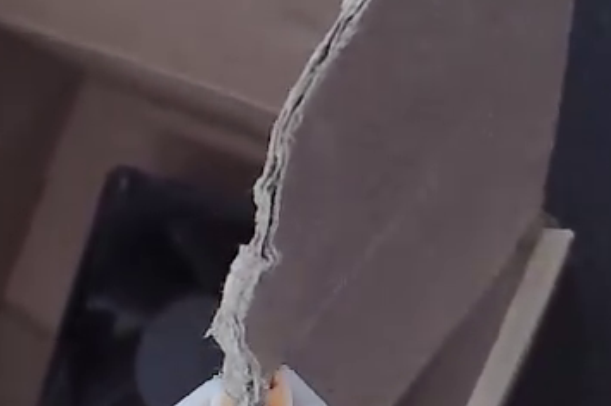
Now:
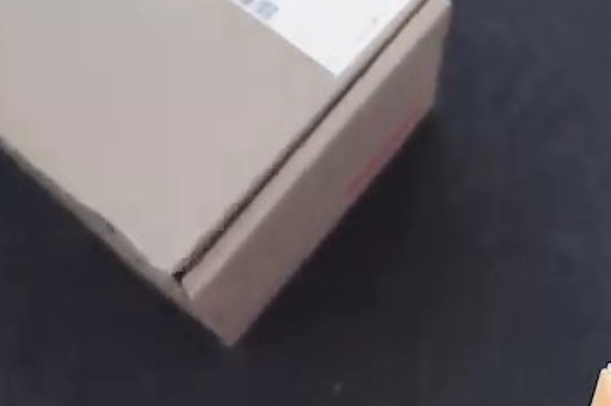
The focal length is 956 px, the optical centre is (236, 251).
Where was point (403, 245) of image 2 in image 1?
out of view
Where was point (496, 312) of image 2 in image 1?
out of view
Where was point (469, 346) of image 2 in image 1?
out of view
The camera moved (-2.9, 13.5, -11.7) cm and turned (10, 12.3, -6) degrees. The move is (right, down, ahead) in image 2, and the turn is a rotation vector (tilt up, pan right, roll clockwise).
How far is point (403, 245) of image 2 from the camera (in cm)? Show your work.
Match in image 1: out of view, so can't triangulate
Depth by eye: about 36.1 cm
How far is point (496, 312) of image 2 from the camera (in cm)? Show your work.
Match in image 1: out of view, so can't triangulate
Depth by eye: about 35.0 cm
